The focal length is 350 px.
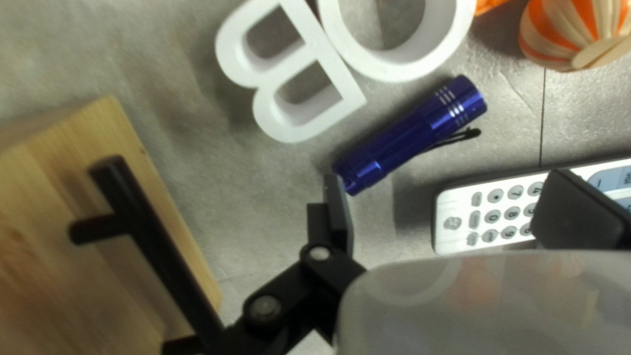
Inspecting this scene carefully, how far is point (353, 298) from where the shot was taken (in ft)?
0.251

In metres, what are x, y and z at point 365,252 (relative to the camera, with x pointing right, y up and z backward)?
(0.038, -0.052, -0.255)

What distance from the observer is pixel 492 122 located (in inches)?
8.33

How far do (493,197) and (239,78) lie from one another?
0.509 ft

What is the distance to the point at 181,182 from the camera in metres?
0.224

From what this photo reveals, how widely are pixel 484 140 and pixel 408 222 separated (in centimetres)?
7.1

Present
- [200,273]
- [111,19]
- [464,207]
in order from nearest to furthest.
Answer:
[111,19]
[464,207]
[200,273]

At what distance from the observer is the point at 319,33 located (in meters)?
0.151

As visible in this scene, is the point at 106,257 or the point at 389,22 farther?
the point at 389,22

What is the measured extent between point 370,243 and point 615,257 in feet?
0.570

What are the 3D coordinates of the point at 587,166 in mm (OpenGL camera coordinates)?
(161, 8, -208)

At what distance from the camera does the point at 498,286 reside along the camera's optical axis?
0.075 m

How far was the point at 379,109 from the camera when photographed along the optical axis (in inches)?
8.12

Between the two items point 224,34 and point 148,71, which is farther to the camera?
point 148,71

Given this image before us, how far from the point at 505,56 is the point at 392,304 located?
17.7cm

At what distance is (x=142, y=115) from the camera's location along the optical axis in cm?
20.4

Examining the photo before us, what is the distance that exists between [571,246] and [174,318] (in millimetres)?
190

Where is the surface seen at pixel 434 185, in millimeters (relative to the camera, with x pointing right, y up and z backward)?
(79, -3, -231)

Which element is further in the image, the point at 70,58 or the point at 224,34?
the point at 70,58

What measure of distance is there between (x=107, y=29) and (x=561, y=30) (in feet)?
0.708

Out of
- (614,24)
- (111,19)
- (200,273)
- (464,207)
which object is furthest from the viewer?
(200,273)

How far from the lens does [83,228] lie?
0.469 ft

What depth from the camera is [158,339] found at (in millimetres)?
179
